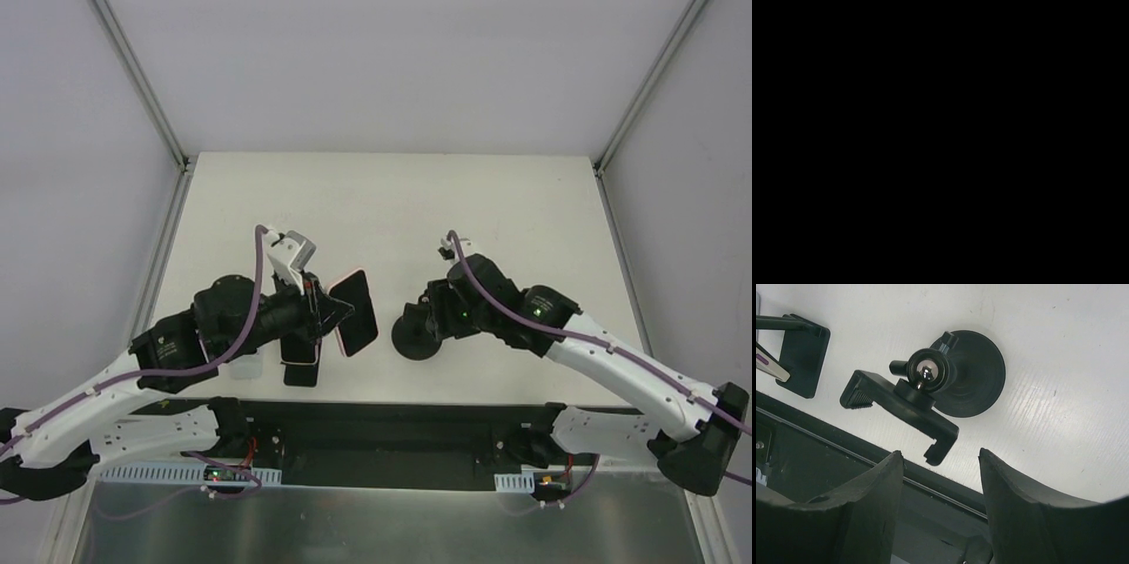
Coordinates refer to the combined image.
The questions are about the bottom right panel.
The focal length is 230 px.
Taken left-right from the claw, the dark holder at [804, 355] is located 8.3 in left.
The dark holder at [804, 355] has a depth from the camera of 13.6 in.
